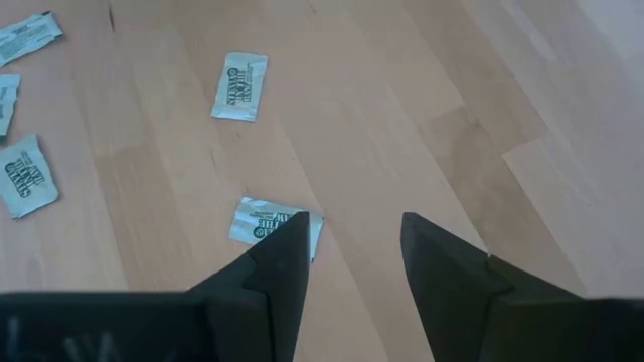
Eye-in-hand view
(1) If this image were split down the middle into two tiles, which tile would lack the small green packet at column 27, row 186, left or right? Answer in JSON.
Solution: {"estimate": "right"}
(2) Suppose the table packet at column 235, row 106 is to be moved into the small green packet at column 27, row 186's column of the photo. Is the needed shift toward the left? Answer in JSON.
Solution: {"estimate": "yes"}
